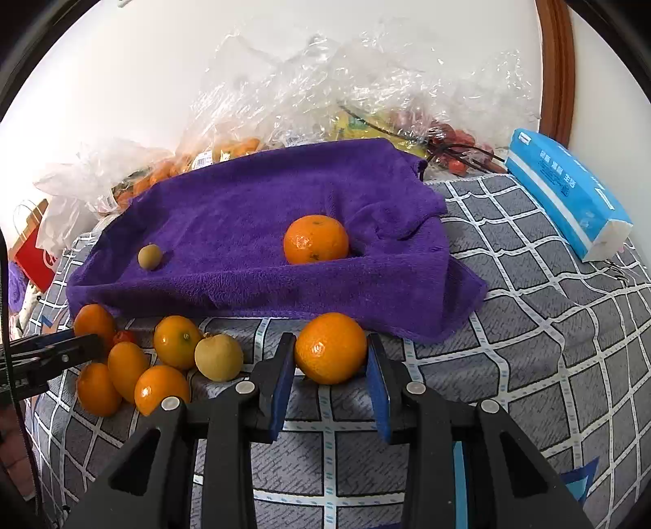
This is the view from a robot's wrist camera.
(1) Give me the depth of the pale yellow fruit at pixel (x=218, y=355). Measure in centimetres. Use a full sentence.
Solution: The pale yellow fruit at pixel (x=218, y=355) lies at roughly 12cm from the camera.
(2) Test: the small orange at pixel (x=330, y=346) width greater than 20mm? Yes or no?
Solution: Yes
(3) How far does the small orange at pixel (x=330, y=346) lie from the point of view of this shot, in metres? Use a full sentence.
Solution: The small orange at pixel (x=330, y=346) lies at roughly 0.10m from the camera.
